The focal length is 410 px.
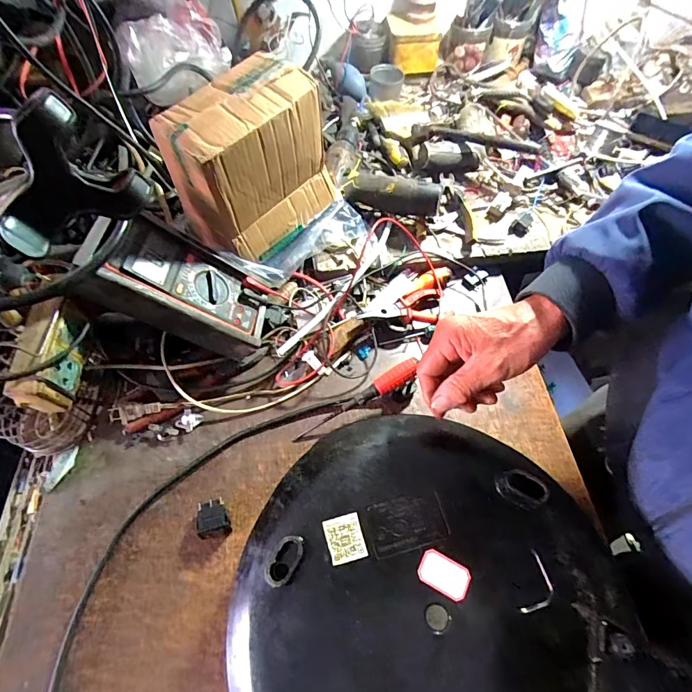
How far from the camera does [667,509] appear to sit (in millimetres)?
323

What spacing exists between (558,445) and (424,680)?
0.302 meters

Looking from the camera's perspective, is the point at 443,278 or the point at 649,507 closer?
the point at 649,507

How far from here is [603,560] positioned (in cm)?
33.0

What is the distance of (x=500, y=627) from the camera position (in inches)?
12.33

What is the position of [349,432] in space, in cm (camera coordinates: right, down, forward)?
(0.4, 8.3, 39.4)

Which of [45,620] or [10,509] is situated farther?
[10,509]

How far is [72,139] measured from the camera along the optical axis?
627mm

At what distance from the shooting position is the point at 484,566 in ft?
1.077

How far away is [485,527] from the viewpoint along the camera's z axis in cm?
33.7

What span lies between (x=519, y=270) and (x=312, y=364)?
34.9cm

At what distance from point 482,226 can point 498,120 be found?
0.965 ft

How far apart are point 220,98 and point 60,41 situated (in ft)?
0.804

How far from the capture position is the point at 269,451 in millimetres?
476

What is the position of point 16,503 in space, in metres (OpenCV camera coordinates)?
(-0.366, 0.175, 0.456)

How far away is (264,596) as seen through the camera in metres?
0.320

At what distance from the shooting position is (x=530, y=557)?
13.03 inches

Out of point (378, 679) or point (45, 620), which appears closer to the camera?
point (378, 679)

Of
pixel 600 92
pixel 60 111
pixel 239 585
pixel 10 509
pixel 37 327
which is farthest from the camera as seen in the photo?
pixel 600 92

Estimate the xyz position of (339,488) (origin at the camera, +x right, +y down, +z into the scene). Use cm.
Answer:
(-0.6, 12.3, 35.6)

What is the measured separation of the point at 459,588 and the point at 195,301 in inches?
15.08

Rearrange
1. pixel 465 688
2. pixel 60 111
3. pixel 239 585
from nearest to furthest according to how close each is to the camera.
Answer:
pixel 465 688
pixel 239 585
pixel 60 111

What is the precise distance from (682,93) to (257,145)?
2.857 feet
